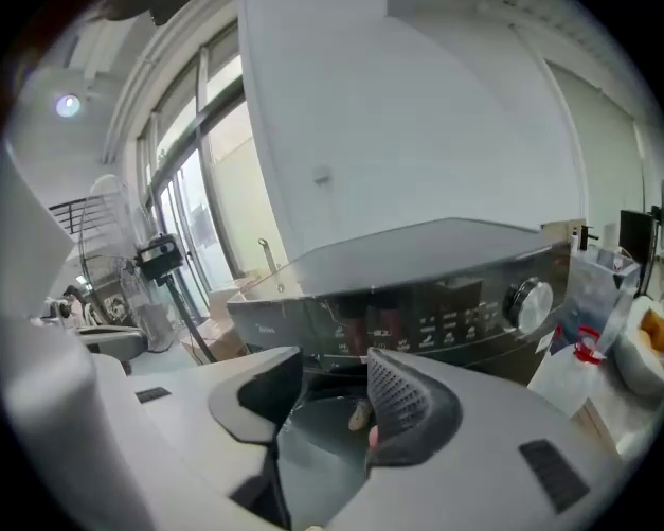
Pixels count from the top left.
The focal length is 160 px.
<question>Find the real distance, not the image one, between the control panel seen at (448,323) and the spot at (266,147). In millimetres, please. Just the number.</question>
<answer>1315</answer>
<question>How distant is the spot at (360,129) from the spot at (189,281)? In millimetres, please. Just the number.</question>
<answer>3124</answer>
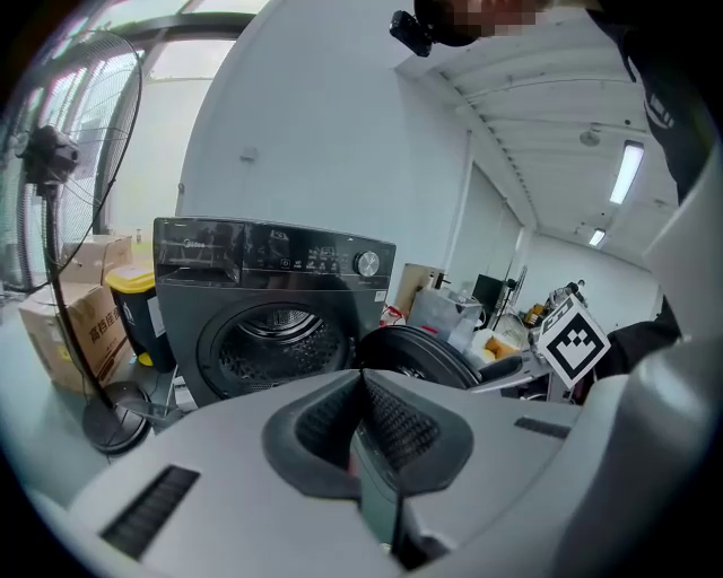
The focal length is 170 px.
<question>Find the real distance, not the image one, between the spot at (415,169) and the spot at (451,264). In millimetres, please. Just the number.</question>
<answer>1344</answer>
<question>How distant is the spot at (421,233) from the spot at (472,196)? In millimetres, please. Just the number.</question>
<answer>1254</answer>
